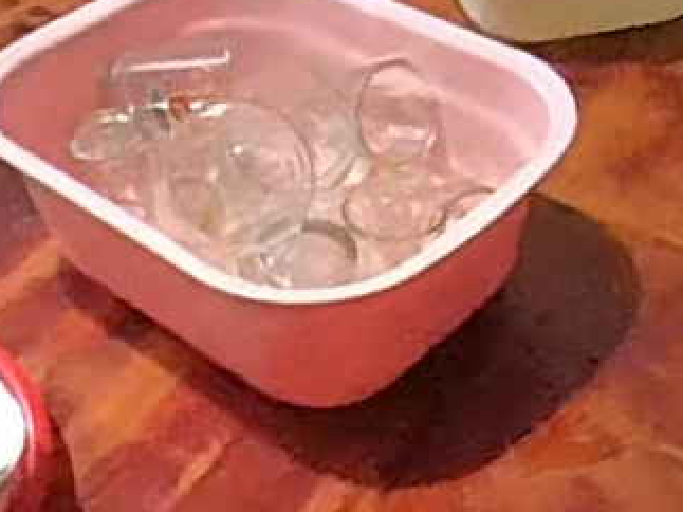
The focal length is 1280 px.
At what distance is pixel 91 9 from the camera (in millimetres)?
723

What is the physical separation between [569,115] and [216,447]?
0.786 ft

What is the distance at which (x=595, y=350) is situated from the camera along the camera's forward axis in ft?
2.15

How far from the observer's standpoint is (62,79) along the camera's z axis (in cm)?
70.7

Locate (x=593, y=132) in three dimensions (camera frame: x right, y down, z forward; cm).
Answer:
(15.8, -7.8, 79.7)

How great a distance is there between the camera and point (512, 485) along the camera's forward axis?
0.60 metres

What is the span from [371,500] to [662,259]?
0.23 meters

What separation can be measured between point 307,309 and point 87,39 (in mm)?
222

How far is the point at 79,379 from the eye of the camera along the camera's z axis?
2.216 feet

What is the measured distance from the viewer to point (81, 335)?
0.70 meters

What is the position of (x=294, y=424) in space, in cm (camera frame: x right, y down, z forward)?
(-2.3, 8.3, 63.3)

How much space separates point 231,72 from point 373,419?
0.22m

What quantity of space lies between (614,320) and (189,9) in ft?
0.96

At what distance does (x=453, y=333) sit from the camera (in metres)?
0.66

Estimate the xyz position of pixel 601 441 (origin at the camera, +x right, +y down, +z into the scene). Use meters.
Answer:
(0.125, 0.089, 0.616)

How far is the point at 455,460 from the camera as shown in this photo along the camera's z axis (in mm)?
614

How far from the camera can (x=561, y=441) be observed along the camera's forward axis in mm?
618

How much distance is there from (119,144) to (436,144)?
0.18 metres
